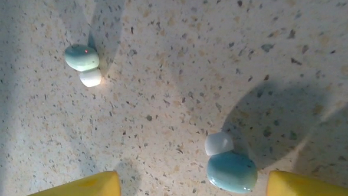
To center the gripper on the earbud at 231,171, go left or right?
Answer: right
